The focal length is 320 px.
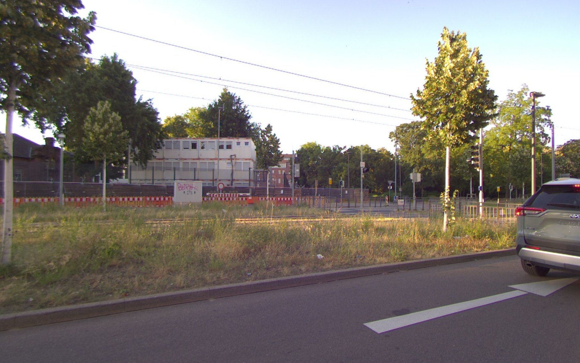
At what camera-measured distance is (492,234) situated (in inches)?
333

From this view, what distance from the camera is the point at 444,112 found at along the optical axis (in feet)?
31.3

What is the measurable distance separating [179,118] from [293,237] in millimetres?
66276

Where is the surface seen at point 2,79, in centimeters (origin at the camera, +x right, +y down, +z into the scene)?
(-454, -155, 501)

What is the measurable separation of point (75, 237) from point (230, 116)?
1906 inches

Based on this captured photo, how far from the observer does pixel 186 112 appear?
70920 millimetres

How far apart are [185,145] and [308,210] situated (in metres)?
30.3

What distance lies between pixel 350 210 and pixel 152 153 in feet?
98.2

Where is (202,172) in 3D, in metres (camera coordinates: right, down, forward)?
(-12.20, -1.15, 44.08)

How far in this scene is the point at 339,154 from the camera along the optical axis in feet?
244

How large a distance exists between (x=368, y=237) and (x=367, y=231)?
814mm

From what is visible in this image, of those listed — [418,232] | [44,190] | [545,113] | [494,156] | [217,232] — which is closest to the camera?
[217,232]

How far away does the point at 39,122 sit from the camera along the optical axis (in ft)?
123

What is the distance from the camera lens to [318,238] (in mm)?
7772

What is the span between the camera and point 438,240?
7.64 metres

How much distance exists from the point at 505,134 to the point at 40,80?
79168 mm

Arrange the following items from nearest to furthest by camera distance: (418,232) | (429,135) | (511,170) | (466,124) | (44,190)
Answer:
(418,232)
(466,124)
(429,135)
(44,190)
(511,170)

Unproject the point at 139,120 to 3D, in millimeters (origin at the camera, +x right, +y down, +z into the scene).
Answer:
(-16000, -6238, 33674)

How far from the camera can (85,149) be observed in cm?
1780

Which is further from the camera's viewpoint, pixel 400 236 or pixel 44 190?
pixel 44 190

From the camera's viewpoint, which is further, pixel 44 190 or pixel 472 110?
pixel 44 190

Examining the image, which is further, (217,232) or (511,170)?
(511,170)

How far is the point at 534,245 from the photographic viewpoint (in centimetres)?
476
